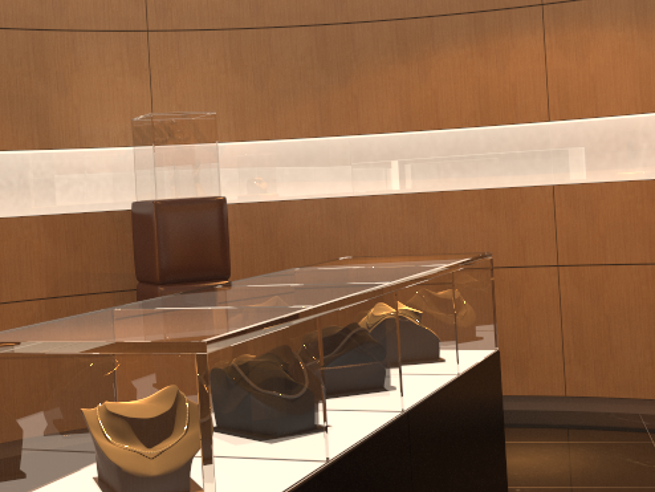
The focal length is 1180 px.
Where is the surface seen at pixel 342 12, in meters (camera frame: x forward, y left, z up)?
(7.77, -0.10, 1.55)

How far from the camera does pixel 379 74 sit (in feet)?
25.6

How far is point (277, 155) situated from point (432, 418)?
4.31 meters

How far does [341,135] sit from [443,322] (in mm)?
4081

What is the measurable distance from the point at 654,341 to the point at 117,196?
11.3 ft

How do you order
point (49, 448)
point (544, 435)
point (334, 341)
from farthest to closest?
point (544, 435) → point (334, 341) → point (49, 448)

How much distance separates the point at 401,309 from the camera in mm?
3428

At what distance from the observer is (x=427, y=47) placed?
305 inches

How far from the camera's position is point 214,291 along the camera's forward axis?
3.42 meters

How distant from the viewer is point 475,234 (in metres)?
7.76

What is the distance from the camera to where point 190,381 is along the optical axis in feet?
7.39

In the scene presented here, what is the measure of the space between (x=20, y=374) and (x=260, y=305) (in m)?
0.70

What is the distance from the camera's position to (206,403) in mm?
2243

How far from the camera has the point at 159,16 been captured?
24.7ft

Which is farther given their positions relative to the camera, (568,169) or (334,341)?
(568,169)

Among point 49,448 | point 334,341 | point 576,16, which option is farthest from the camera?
point 576,16

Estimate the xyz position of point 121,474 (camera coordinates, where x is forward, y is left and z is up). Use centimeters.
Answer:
(232, 41, -45)

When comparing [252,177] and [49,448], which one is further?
[252,177]

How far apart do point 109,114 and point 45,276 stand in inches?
43.5

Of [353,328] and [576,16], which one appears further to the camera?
[576,16]

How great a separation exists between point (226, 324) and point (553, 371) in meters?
5.46

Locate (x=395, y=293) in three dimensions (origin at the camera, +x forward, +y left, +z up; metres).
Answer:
(3.39, -0.19, -0.13)

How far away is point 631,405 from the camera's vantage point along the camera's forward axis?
7.55m
